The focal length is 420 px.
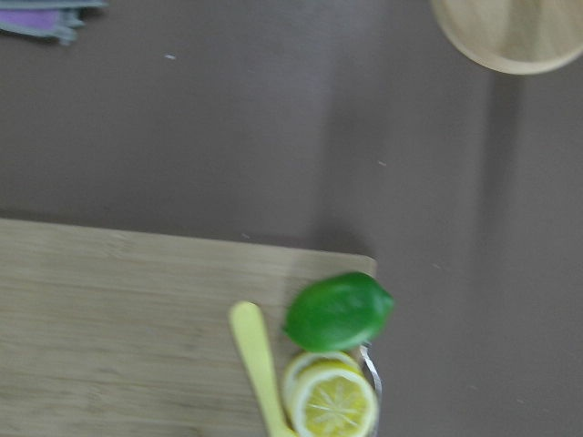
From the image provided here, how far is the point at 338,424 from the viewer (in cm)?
29.2

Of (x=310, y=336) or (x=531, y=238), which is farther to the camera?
(x=531, y=238)

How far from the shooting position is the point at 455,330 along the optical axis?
32.7cm

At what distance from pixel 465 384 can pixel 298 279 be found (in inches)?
6.19

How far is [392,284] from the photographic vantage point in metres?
0.325

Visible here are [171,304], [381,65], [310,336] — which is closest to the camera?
[310,336]

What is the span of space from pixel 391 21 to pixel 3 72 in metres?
0.294

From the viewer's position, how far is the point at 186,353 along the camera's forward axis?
0.303 m

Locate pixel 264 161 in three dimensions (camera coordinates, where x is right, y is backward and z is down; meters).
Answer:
(-0.021, -0.320, -0.042)

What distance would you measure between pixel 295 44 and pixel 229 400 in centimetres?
26.9

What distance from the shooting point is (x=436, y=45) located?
0.326 m

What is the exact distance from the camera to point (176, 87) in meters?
0.317

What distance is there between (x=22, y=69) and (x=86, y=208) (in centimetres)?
11.4

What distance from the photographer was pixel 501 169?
0.328 m

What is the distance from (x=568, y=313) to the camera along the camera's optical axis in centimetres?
33.1

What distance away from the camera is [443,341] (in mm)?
327

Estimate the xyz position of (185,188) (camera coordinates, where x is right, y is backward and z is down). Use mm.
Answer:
(-81, -317, -22)

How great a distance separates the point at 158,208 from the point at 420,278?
0.207 metres

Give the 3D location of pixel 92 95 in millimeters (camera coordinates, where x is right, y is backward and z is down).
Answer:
(-149, -314, -91)

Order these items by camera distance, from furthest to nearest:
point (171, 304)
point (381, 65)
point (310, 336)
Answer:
point (381, 65), point (171, 304), point (310, 336)

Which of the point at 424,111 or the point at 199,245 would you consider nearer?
the point at 199,245

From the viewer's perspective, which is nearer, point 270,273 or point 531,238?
point 270,273

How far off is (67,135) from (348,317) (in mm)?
243
